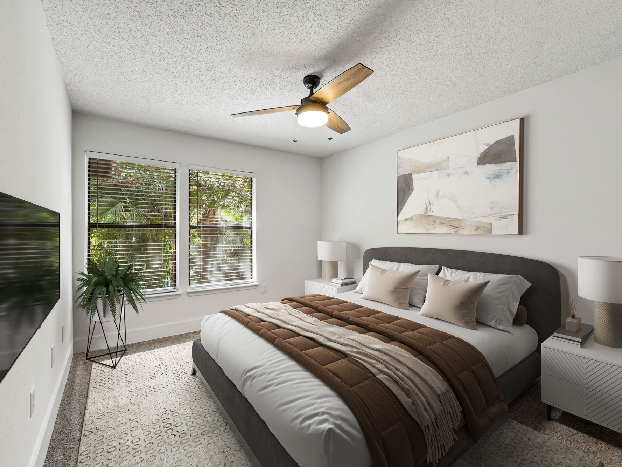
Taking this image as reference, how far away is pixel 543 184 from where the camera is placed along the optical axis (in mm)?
2765

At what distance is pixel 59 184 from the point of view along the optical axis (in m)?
2.46

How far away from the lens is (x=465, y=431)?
1726mm

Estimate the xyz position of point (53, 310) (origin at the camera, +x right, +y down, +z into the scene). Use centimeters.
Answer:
(-184, 55, 213)

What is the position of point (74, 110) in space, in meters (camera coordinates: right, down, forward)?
(-2.56, -1.33, 3.24)

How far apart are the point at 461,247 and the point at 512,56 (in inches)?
70.3

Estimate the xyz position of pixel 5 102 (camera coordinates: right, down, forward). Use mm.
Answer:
(-1272, -543, 1236)

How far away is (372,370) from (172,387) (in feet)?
6.15

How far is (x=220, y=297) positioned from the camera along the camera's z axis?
423 centimetres

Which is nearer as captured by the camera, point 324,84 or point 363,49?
point 363,49

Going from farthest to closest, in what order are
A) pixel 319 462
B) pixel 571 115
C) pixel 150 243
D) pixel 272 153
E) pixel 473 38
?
pixel 272 153, pixel 150 243, pixel 571 115, pixel 473 38, pixel 319 462

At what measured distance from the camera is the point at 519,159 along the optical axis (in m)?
2.87

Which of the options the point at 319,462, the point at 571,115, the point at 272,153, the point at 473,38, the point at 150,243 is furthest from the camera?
the point at 272,153

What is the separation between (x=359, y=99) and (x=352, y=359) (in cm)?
239

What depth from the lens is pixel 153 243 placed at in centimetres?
373

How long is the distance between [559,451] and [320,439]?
5.46ft

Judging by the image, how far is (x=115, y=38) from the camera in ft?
6.74

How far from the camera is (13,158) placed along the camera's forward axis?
4.42ft

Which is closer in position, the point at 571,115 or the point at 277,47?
the point at 277,47

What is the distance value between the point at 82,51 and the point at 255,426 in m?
2.80

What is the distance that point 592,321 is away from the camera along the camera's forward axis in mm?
2519

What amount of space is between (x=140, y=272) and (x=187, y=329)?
94cm

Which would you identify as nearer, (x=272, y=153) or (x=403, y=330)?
(x=403, y=330)
